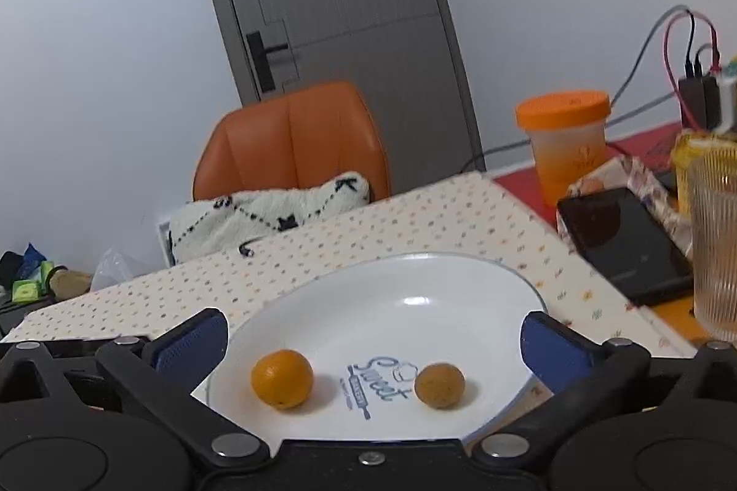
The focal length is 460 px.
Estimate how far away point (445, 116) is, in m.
1.868
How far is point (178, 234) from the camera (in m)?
0.962
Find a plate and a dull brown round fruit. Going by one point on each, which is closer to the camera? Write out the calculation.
Plate: at (390, 282), depth: about 34.8 cm
Dull brown round fruit: at (440, 385), depth: about 23.1 cm
Depths: 23.1 < 34.8
Answer: dull brown round fruit
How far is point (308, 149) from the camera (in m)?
1.032
